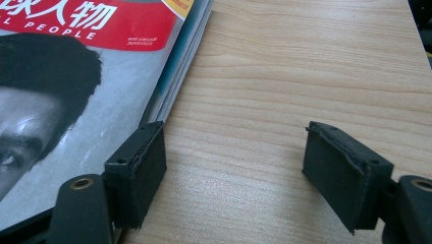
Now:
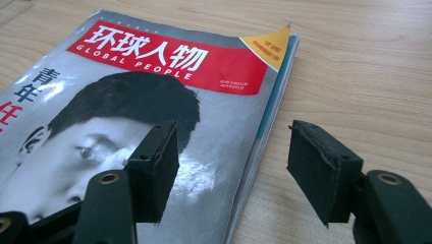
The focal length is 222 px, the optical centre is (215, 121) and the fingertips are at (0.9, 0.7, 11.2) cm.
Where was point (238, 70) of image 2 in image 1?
[149, 26]
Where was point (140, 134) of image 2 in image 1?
[25, 105]
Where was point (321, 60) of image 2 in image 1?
[243, 14]
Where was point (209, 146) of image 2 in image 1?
[108, 110]
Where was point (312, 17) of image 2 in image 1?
out of view
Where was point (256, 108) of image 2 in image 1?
[160, 62]
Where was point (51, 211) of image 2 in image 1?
out of view
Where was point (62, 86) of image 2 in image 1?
out of view
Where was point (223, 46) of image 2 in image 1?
[134, 1]
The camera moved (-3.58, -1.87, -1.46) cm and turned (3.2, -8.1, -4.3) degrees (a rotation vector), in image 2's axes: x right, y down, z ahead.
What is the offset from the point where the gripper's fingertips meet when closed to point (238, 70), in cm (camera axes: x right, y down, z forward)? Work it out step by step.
In image 1: (149, 26)
Lens distortion: small
With the camera's turn undone = (149, 26) rotated by (-3.2, 8.1, 4.3) degrees = (189, 40)
Disparity in x = 189 - 238 = -49 px
Pixels from centre = 189 - 215 = -26 px
Depth = (focal length * move right - pixels from centre * move ahead) / disparity = (222 * (-3.58) - (-26) * (-1.46)) / (-49) = (-794.76 - 37.96) / (-49) = -832.72 / (-49) = 17.0 cm
Right of the camera = (x - centre x) * depth / focal length = (238 - 215) * 17.0 / 222 = 1.8 cm
Down from the camera = (y - centre y) * depth / focal length = (70 - 121) * 17.0 / 222 = -3.9 cm
Offset = (right, down, depth) - fingertips = (1.8, -3.9, 17.0) - (0.9, 0.7, 11.2) = (0.9, -4.6, 5.8) cm
Between the fingers? no
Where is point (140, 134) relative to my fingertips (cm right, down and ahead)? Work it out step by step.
In image 1: (25, 105)
Lens distortion: small
With the camera's turn undone = (25, 105) rotated by (-3.2, 8.1, 4.3) degrees = (75, 107)
Disparity in x = 75 - 140 = -65 px
Pixels from centre = 75 - 215 = -140 px
Depth = (focal length * move right - pixels from centre * move ahead) / disparity = (222 * (-3.58) - (-140) * (-1.46)) / (-65) = (-794.76 - 204.4) / (-65) = -999.16 / (-65) = 15.4 cm
Right of the camera = (x - centre x) * depth / focal length = (140 - 215) * 15.4 / 222 = -5.2 cm
Down from the camera = (y - centre y) * depth / focal length = (134 - 121) * 15.4 / 222 = 0.9 cm
Offset = (right, down, depth) - fingertips = (-5.2, 0.9, 15.4) - (0.9, 0.7, 11.2) = (-6.1, 0.2, 4.2) cm
Between the fingers? no
